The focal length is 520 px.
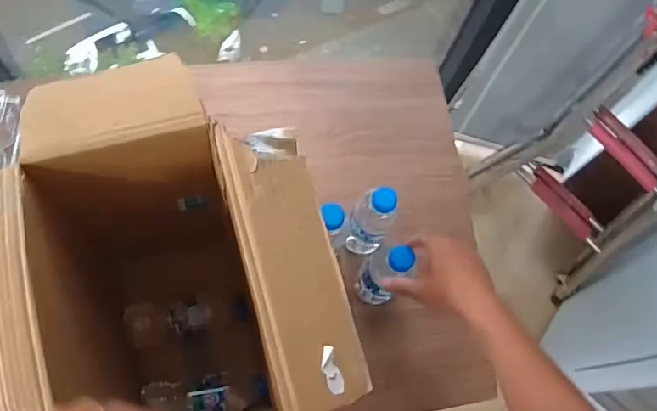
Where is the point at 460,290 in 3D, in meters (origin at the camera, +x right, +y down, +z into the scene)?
(0.129, 0.083, 0.496)

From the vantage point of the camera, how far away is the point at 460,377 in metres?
0.766

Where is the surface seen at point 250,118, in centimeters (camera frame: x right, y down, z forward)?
(-12.3, -13.8, 81.5)

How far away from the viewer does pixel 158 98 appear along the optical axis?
0.403m

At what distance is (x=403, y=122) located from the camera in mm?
831

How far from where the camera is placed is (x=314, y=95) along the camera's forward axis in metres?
0.838

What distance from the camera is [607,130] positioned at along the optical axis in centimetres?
112.1

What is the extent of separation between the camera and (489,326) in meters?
0.453

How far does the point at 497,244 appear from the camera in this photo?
1.608 metres

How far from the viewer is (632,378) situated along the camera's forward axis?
1.168 m

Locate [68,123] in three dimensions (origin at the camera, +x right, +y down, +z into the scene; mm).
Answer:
(-209, -65, 382)

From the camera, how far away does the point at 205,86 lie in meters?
0.853
